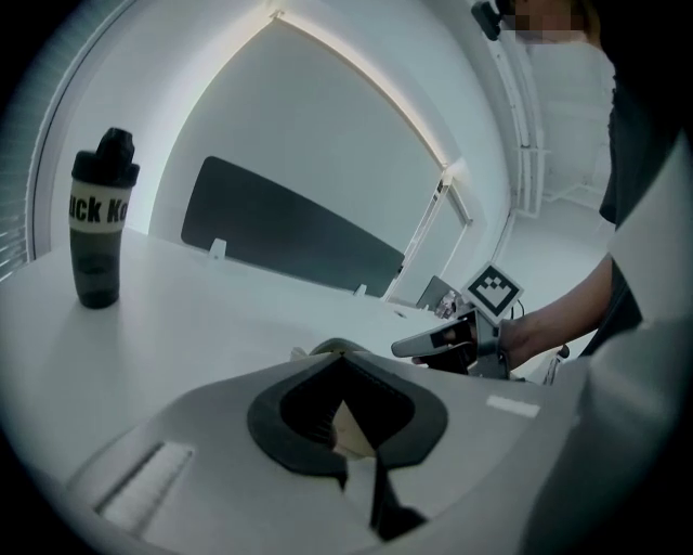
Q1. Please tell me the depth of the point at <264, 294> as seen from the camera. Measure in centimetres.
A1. 35.7 cm

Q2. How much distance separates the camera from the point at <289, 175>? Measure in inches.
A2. 21.1 in

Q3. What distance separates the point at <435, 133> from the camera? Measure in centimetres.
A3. 70.4 cm

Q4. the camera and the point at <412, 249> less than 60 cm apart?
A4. No

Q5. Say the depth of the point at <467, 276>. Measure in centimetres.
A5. 151.4 cm

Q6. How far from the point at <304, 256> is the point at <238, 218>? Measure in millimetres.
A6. 221 mm

